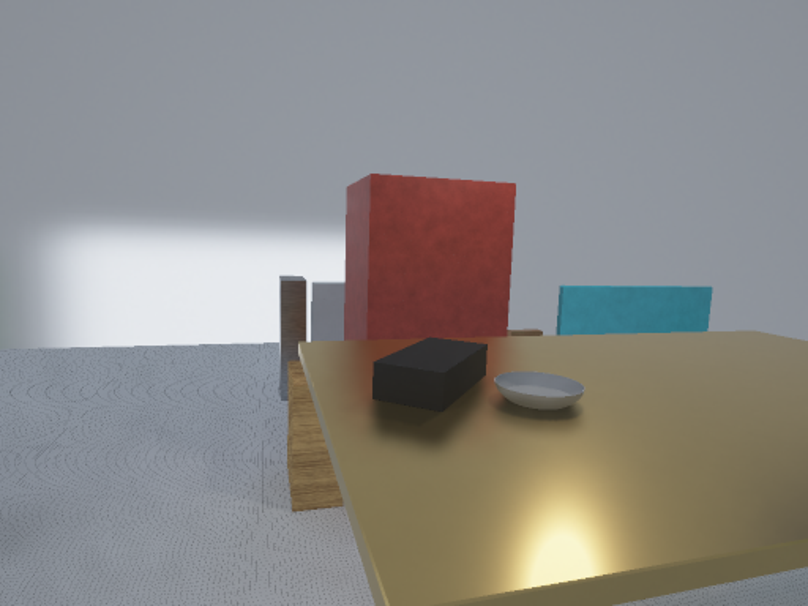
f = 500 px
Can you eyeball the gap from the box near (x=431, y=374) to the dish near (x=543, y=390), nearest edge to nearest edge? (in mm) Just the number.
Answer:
46
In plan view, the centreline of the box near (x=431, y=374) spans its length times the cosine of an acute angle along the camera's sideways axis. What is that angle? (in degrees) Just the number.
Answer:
65
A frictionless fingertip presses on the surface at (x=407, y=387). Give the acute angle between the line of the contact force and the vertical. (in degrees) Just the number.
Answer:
90
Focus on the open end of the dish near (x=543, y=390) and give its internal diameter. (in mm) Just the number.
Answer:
146
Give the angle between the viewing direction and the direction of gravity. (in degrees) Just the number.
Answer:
83
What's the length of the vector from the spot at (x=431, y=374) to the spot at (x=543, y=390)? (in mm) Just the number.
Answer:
235
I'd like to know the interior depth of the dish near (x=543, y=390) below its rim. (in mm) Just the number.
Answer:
22
